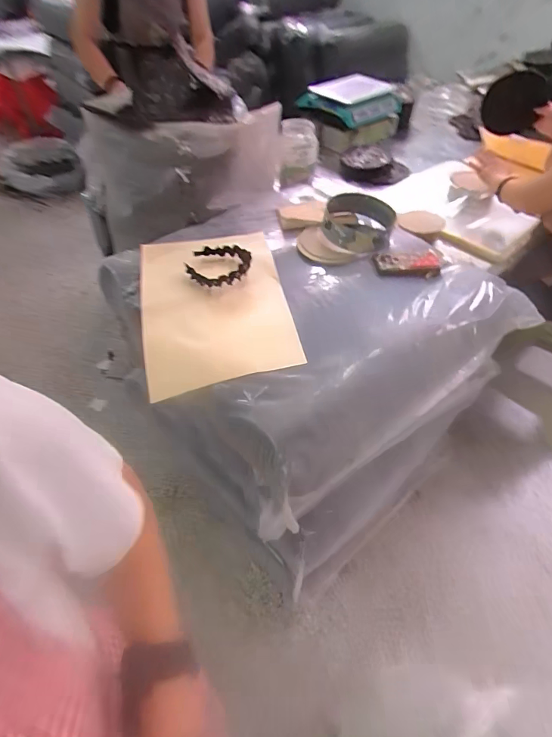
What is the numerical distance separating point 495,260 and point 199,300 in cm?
88.7

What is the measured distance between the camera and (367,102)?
1.69 meters

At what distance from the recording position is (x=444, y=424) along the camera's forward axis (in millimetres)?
1235

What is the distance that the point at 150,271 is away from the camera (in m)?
1.01

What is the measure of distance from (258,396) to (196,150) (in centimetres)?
73.2

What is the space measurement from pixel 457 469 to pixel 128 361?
1.39 meters

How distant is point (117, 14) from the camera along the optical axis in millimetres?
1453

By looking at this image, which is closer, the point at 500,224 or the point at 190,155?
the point at 190,155

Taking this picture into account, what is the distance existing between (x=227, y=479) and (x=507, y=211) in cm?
112.9

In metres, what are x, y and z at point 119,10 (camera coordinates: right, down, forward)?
(-0.511, -1.167, 1.410)

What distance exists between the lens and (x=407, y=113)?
197.7 cm

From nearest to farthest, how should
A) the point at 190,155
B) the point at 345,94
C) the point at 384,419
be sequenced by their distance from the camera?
the point at 384,419, the point at 190,155, the point at 345,94

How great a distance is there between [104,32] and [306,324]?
154.8 centimetres

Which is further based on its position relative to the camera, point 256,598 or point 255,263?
point 256,598

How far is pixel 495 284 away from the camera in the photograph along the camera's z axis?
1.02 metres

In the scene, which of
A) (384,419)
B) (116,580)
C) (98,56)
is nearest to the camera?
(116,580)

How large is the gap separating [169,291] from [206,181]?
41.7 cm

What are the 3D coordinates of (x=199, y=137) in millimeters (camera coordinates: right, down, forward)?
(-199, -598, 1121)

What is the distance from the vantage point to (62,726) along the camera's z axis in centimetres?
22.1

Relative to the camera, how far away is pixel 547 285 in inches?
50.36

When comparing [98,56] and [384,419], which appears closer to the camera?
[384,419]

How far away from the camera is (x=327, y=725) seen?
3.553 ft

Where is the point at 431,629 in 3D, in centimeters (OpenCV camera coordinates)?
(43.7, 73.5, 121.8)
